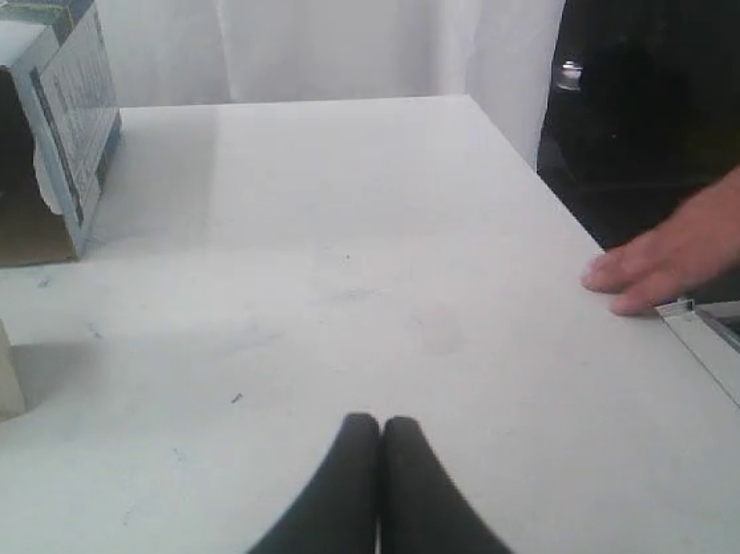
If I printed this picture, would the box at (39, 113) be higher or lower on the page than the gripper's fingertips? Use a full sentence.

The box at (39, 113) is higher in the picture.

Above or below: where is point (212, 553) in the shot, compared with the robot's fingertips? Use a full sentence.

Point (212, 553) appears below the robot's fingertips in the shot.

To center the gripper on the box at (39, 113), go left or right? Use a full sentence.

To bring the tool in line with the box at (39, 113), nudge it left.

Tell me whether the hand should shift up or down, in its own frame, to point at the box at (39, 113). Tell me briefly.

The gripper should go up.

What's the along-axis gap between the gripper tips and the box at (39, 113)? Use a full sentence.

The forward offset of the box at (39, 113) from the gripper's fingertips along the gripper's axis is 309 millimeters.

